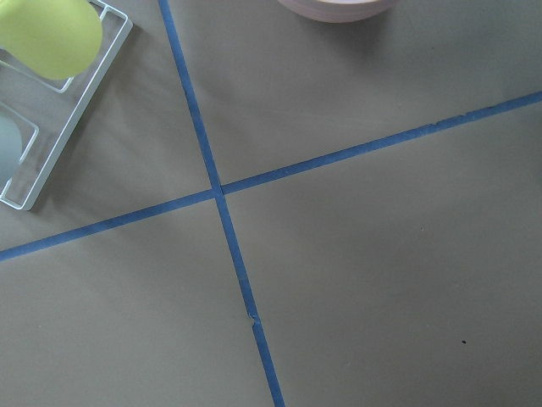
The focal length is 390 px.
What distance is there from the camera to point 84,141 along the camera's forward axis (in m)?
0.41

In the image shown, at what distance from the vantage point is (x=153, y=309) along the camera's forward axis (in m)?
0.40

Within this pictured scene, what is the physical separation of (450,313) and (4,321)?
0.45m

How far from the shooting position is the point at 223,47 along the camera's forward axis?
41.3cm

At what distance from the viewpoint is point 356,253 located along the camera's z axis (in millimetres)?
400

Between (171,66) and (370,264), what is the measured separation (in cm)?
29.0

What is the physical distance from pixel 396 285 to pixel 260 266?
0.456 ft

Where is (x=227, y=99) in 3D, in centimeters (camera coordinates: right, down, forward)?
(-4.6, -11.0, 41.0)

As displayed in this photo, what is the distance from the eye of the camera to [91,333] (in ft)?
1.30

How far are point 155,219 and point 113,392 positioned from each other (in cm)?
17.8

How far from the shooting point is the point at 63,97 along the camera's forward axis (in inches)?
16.10

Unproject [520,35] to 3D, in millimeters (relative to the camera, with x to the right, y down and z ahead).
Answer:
(261, -179, 410)

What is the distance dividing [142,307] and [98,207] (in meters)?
0.11

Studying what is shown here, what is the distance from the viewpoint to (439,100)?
0.41 metres

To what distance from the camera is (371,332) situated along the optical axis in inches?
15.56

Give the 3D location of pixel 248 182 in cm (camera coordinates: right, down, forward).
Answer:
(-2.3, -2.4, 40.5)

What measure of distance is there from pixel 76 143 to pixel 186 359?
0.816 ft

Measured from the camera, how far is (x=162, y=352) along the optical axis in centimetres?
39.6
